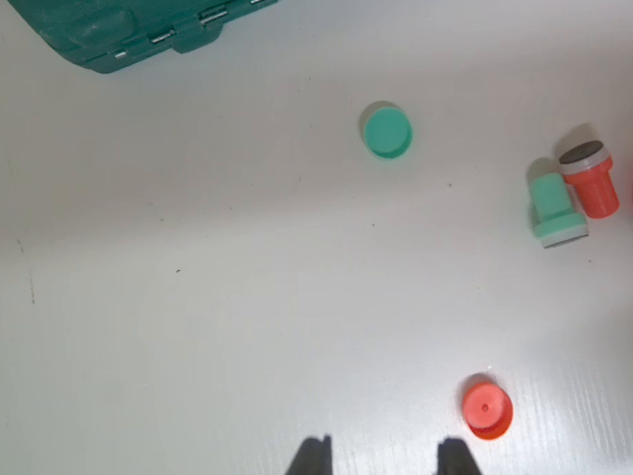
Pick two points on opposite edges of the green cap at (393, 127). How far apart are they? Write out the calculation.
True span ≈ 2.6 cm
Opposite edges: (371, 150), (406, 115)
Span in the image = √((406 - 371)² + (150 - 115)²) = 49 px
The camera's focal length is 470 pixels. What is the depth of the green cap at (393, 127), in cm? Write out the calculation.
Depth = focal length · true span / span in the image = 470 · 2.6 / 49 = 24.9 cm
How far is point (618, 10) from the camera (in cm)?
27.3
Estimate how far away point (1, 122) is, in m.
0.23
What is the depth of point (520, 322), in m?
0.26
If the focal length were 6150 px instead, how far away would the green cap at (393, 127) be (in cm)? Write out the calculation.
Depth = focal length · true span / span in the image = 6150 · 2.6 / 49 = 326.3 cm
